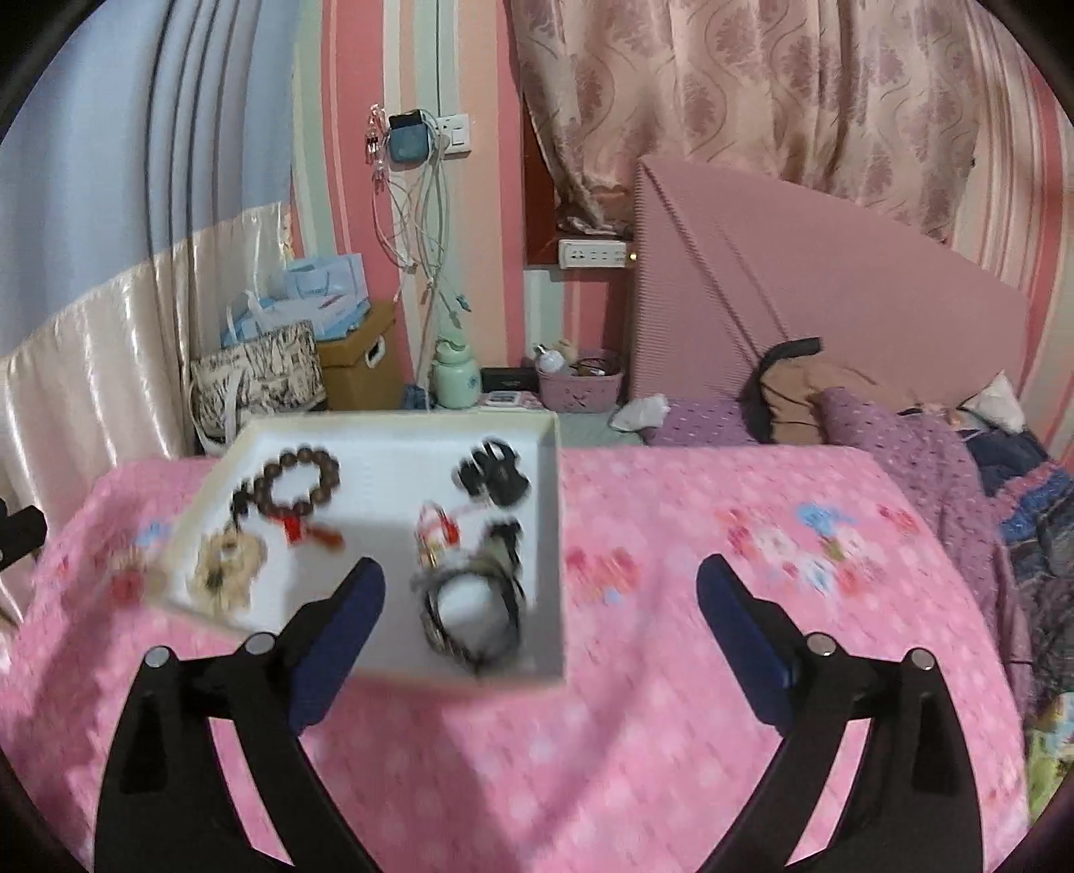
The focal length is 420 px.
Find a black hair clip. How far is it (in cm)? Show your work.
Location: (490, 471)
Endpoints: (472, 453), (519, 501)
Size in the image = sqrt((519 - 472)^2 + (501 - 453)^2) = 67 px
True size ≈ 5.4 cm
Depth = focal length * true size / size in the image = 420 * 5.4 / 67 = 33.9 cm
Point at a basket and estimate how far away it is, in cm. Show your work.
Location: (564, 392)
Endpoints: (540, 381), (621, 381)
Size in the image = 621 - 540 = 81 px
True size ≈ 18.7 cm
Depth = focal length * true size / size in the image = 420 * 18.7 / 81 = 97.0 cm
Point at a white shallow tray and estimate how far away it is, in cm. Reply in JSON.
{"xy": [397, 458], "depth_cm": 37.1}
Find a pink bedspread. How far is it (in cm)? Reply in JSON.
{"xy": [628, 768], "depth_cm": 16.9}
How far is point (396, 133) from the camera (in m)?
0.645
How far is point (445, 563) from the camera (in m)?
0.285
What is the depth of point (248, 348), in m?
0.530
